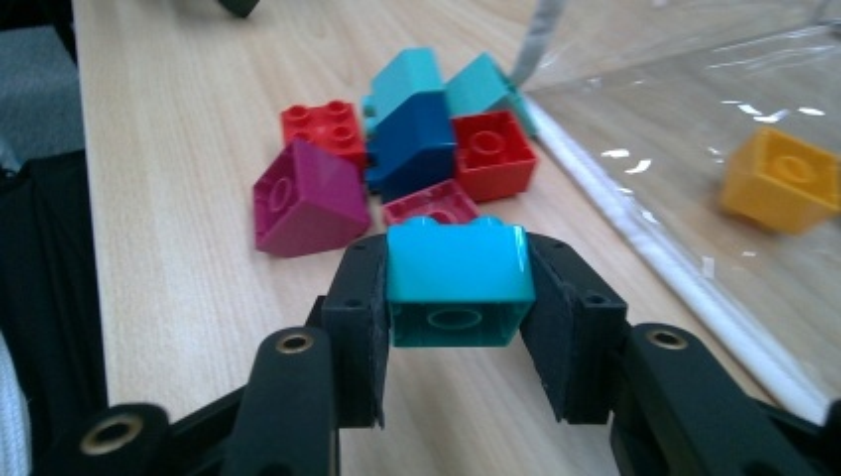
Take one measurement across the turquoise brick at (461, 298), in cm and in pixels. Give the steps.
Physical span ≈ 3.0 cm
Edge pixels: (461, 225), (461, 346)
Span in the image = 346 − 225 = 121 px
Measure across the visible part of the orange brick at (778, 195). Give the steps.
Physical span ≈ 3.7 cm
Edge pixels: (766, 229), (800, 142)
Span in the image = √((800 − 766)² + (229 − 142)²) = 93 px
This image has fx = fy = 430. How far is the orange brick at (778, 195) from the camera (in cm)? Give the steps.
Depth = focal length × physical span ÷ span in the image = 430 × 3.7 ÷ 93 = 17.1 cm
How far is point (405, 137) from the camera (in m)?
0.168
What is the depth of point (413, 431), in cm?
13.1
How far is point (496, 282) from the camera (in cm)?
9.4
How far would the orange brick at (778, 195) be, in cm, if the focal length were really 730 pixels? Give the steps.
Depth = focal length × physical span ÷ span in the image = 730 × 3.7 ÷ 93 = 29.0 cm
